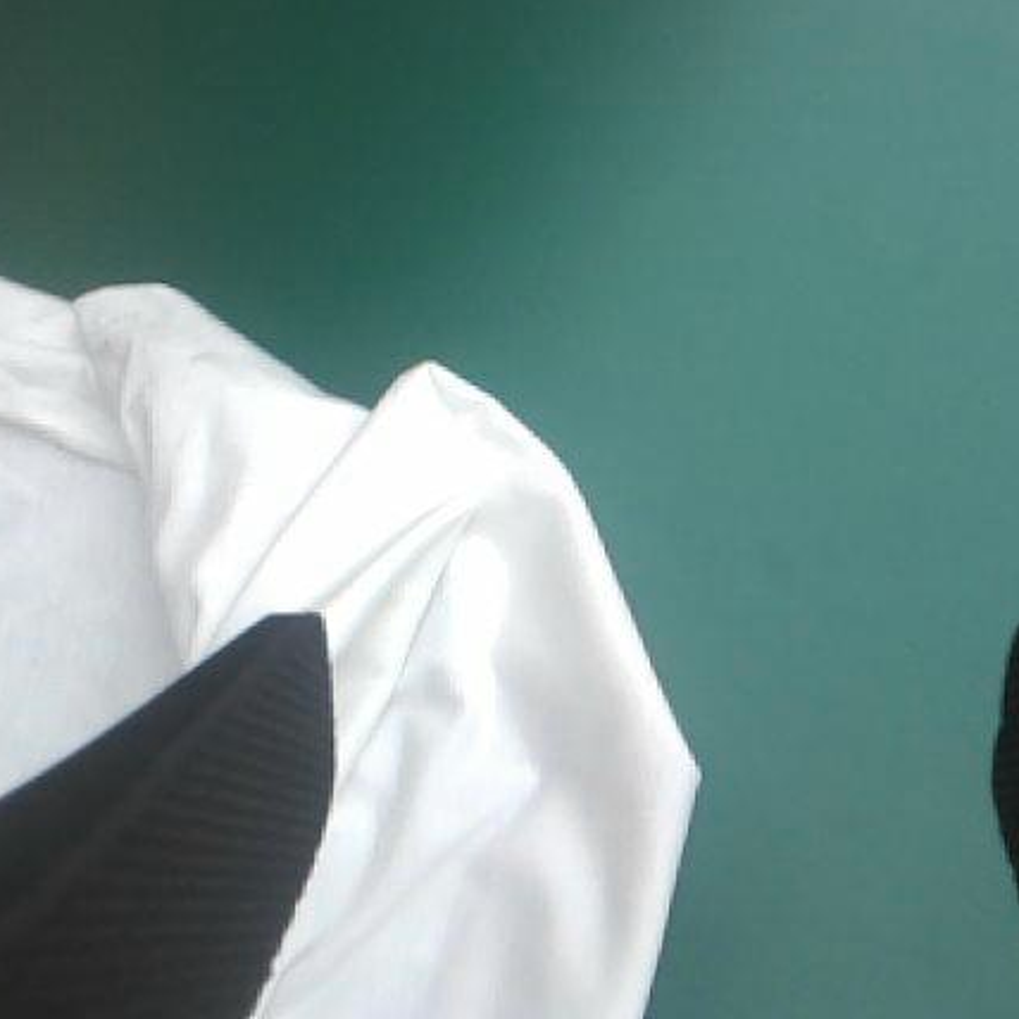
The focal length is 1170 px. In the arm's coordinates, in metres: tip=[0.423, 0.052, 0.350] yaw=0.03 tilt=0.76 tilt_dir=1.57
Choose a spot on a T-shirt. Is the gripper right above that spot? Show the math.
T-shirt: at (372, 589)
Spot straight below the gripper: (625, 821)
Error right in the picture ≈ -0.082 m
Error up in the picture ≈ 0.069 m
Picture right, in the arm's axes = (cos(yaw), sin(yaw)) = (cos(0.03), sin(0.03)) = (1.000, 0.030)
Picture up, in the arm's axes = (-sin(yaw), cos(yaw)) = (-0.030, 1.000)
Move = error right × picture right + error up × picture up = -0.082 × (1.000, 0.030) + 0.069 × (-0.030, 1.000) = (-0.084, 0.067) m
Goal = tip + move = (0.423, 0.052) + (-0.084, 0.067) = (0.339, 0.119) m
Distance to move = √((-0.084)² + 0.067²) = 0.107 m
Lined up (within 0.02 m)? 0.107 ≥ 0.02, so no
